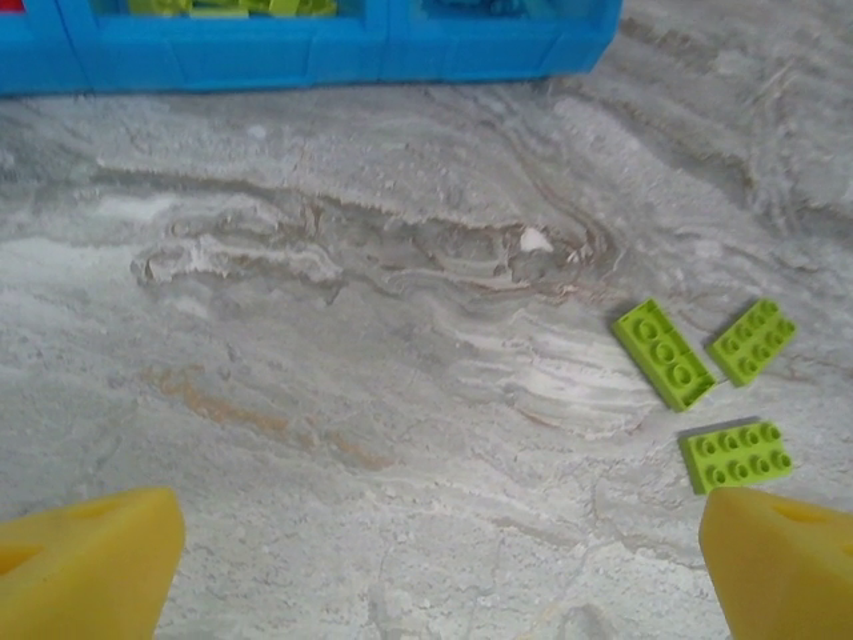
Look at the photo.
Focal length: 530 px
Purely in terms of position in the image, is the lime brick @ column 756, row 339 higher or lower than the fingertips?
higher
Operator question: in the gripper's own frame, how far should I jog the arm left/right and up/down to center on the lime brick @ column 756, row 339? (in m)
right: 0.203, down: 0.082
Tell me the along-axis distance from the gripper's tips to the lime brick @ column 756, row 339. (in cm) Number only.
22.8
